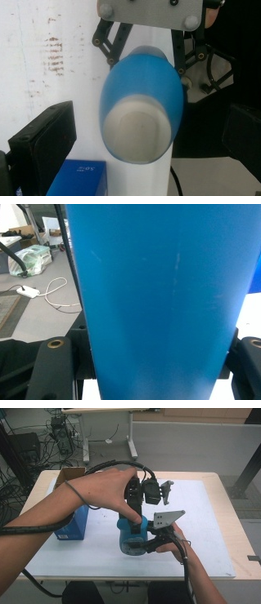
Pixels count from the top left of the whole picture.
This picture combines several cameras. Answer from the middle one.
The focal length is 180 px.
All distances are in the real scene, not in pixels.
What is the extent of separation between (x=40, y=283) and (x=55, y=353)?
6.081 feet

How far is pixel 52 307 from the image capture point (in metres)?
1.378

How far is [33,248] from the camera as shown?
7.179 feet

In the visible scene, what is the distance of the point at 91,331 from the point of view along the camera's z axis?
0.062m

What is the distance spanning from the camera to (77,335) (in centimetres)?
8.1

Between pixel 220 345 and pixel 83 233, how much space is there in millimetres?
58

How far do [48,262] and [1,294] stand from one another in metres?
0.722

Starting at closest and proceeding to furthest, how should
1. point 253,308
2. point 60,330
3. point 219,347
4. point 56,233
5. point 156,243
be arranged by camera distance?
point 156,243, point 219,347, point 253,308, point 60,330, point 56,233

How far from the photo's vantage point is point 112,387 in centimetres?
7.2

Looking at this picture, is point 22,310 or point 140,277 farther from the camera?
point 22,310

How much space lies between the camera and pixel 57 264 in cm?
209.0

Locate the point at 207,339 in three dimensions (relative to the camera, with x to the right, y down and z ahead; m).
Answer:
(0.025, 0.012, 0.058)

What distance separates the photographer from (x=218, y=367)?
0.071 meters

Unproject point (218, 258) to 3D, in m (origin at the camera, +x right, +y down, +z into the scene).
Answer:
(0.022, -0.011, 0.044)

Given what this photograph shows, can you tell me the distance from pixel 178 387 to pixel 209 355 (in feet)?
0.057

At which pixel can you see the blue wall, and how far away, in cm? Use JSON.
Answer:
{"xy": [160, 293], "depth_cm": 4.7}

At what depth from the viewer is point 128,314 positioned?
5.2cm

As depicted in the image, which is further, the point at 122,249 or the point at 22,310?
the point at 22,310
